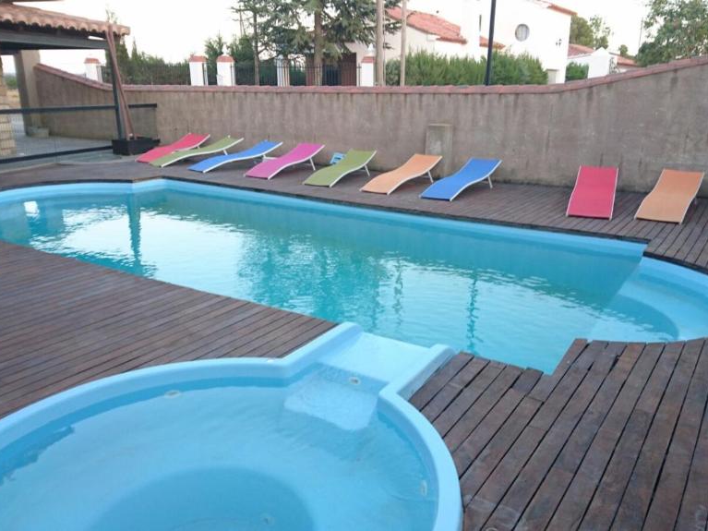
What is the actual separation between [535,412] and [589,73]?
83.9ft

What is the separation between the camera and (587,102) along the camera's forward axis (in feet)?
28.9

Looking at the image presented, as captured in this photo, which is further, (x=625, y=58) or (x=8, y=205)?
(x=625, y=58)

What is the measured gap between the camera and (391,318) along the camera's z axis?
5.29 metres

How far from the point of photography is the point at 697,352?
3.64 m

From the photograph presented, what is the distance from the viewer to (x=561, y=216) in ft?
24.3

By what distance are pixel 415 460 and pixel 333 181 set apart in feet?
23.9

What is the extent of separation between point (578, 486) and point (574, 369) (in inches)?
44.2

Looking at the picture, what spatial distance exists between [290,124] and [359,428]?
31.8 feet

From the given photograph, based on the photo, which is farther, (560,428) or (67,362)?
(67,362)

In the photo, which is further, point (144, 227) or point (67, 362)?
point (144, 227)

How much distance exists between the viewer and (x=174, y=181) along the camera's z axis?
34.8 feet

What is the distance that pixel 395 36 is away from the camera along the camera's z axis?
24.2 meters

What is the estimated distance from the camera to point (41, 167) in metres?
11.5

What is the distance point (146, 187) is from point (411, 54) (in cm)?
1485

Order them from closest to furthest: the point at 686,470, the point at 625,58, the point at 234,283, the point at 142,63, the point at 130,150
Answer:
the point at 686,470
the point at 234,283
the point at 130,150
the point at 142,63
the point at 625,58

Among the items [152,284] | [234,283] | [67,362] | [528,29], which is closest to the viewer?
[67,362]

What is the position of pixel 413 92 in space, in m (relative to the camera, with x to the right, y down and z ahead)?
(1.06, -3.09, 10.36)

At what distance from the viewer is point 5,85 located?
1305 centimetres

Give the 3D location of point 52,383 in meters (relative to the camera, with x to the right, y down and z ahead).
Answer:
(-1.76, 0.69, 3.51)

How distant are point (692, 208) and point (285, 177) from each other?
6526mm

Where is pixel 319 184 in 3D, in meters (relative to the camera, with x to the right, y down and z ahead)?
(-0.56, -1.35, 9.73)

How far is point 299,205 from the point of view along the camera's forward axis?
9.21 metres
